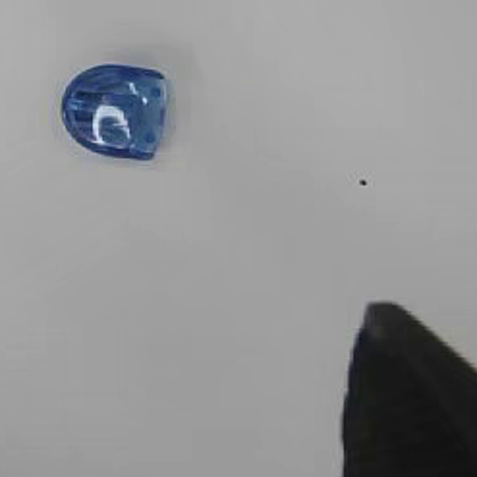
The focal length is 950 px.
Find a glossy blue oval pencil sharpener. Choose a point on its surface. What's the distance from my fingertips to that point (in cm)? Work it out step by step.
Where the fingertips would meet: pixel (124, 333), depth ≈ 12.1 cm
Glossy blue oval pencil sharpener: pixel (114, 109), depth ≈ 37.1 cm
Ahead = object depth - fingertip depth = 37.1 - 12.1 = 25.0 cm
Right of the fingertips ≈ -0.6 cm
Down from the fingertips ≈ -3.5 cm
Distance = sqrt(ahead^2 + right^2 + down^2) = sqrt(25.0^2 + (-0.6)^2 + (-3.5)^2) = 25.3 cm
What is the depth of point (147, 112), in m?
0.372
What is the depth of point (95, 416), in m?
0.384
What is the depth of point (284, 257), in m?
0.381
